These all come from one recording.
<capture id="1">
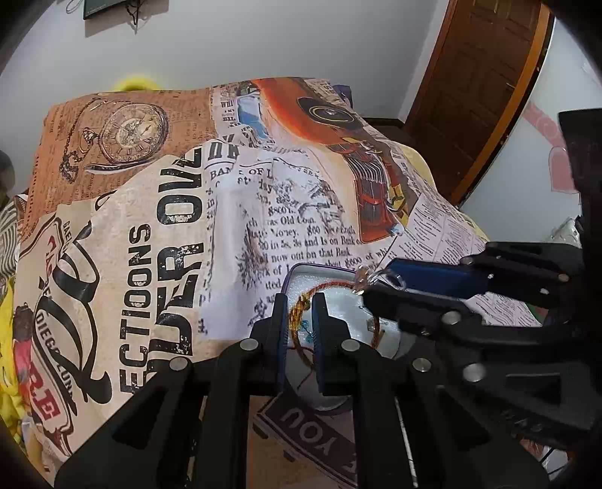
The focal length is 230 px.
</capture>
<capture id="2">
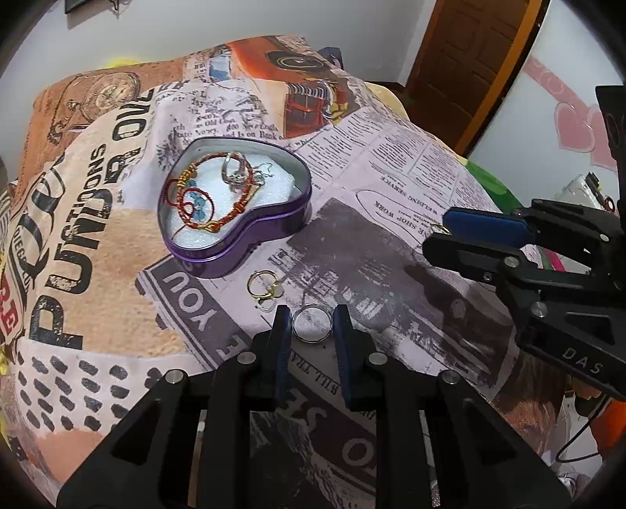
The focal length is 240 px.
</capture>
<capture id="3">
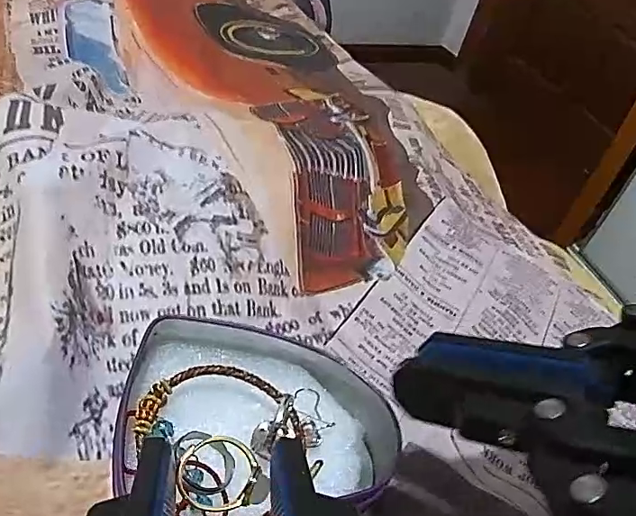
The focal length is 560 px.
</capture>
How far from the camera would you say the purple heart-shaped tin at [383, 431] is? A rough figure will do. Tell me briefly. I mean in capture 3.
Around 19cm.
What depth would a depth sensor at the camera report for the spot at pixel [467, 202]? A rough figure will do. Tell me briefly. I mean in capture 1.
Maybe 101cm.
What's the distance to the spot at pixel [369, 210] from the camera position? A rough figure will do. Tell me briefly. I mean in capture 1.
I'd say 24cm.
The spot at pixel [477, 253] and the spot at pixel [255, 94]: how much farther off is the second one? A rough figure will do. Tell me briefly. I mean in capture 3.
The gap is 17cm.
